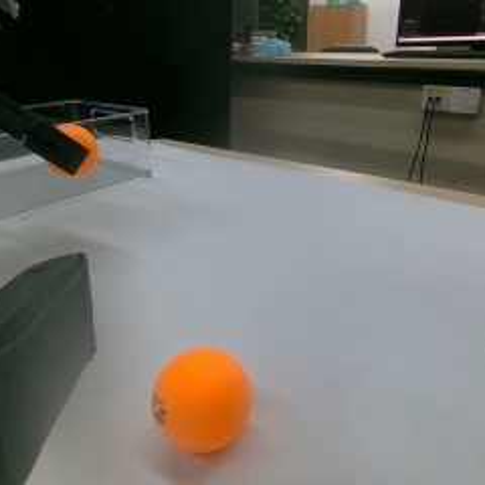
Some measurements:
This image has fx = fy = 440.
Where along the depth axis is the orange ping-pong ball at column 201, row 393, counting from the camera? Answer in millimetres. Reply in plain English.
In camera coordinates, the orange ping-pong ball at column 201, row 393 has a depth of 161mm.
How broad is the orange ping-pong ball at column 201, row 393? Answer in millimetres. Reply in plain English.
Edge to edge, the orange ping-pong ball at column 201, row 393 spans 38mm.
